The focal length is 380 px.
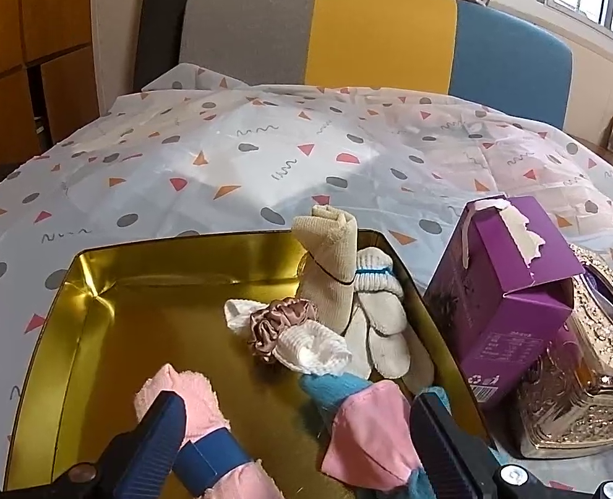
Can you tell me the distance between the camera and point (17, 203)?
1.520 ft

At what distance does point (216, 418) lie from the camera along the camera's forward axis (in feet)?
0.64

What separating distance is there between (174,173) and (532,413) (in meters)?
0.50

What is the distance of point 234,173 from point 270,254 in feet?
0.65

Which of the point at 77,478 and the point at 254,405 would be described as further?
the point at 254,405

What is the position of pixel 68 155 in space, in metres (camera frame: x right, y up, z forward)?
(-0.442, 0.190, 0.601)

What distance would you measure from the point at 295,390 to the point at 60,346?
0.605 feet

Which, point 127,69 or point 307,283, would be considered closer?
point 307,283

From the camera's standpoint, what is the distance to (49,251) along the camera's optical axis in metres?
0.37

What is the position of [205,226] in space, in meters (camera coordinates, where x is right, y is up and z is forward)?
(-0.111, 0.027, 0.407)

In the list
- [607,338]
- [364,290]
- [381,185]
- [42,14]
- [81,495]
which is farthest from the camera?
[42,14]

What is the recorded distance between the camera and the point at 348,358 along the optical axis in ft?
0.73

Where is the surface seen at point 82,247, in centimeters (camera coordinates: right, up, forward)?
(-25.3, 0.8, 37.9)

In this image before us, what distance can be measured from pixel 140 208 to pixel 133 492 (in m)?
0.43

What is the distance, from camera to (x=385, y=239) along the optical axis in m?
0.33

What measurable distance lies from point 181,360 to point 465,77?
0.98m

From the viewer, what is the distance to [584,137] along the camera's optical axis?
114.8 centimetres

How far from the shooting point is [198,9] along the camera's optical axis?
3.020 feet

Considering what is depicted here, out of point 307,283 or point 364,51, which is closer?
point 307,283

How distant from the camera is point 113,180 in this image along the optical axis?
478mm

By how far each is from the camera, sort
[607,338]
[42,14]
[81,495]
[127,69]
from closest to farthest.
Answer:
[81,495], [607,338], [42,14], [127,69]

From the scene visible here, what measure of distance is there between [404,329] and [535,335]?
10.2cm

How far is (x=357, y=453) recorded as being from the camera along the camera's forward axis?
184 millimetres
